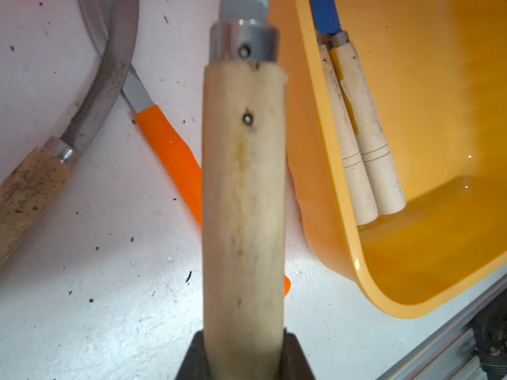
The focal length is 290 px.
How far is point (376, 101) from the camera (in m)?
0.250
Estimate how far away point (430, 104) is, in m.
0.277
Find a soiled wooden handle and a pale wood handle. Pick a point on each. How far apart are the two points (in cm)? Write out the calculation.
Soiled wooden handle: at (24, 189), depth ≈ 14.0 cm
Pale wood handle: at (361, 192), depth ≈ 21.0 cm
Offset in the image plane ≈ 19.1 cm
Depth offset = 21.0 - 14.0 = 7.0 cm
Straight-line distance = sqrt(offset in the image plane^2 + depth offset^2) = sqrt(19.1^2 + 7.0^2) = 20.3 cm
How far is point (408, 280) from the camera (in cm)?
19.4
